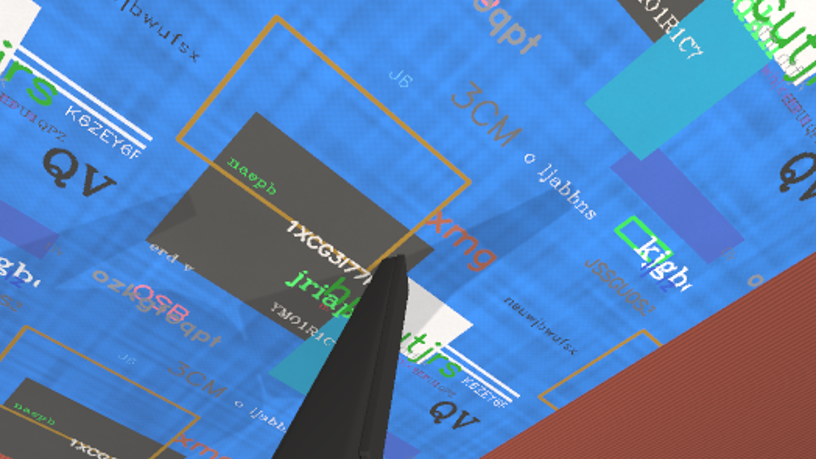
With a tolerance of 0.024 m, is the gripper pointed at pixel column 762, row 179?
no

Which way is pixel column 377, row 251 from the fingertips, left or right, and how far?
left 0.071 m

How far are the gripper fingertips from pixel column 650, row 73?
0.081 m

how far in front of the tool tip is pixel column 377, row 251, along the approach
0.081 m

